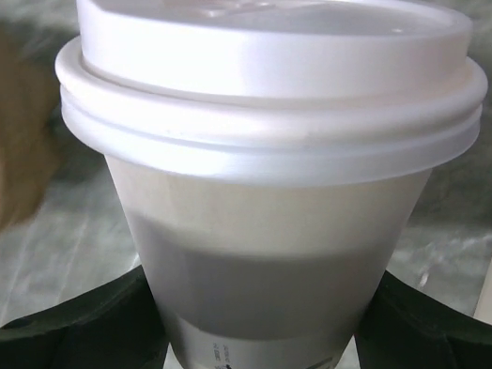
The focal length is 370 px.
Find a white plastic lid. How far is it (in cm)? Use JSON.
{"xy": [233, 84], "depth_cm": 5.0}
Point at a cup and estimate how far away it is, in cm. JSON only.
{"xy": [272, 157], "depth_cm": 5.0}
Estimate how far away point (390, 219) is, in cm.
7.0
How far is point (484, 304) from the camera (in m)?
0.20
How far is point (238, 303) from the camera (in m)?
0.08
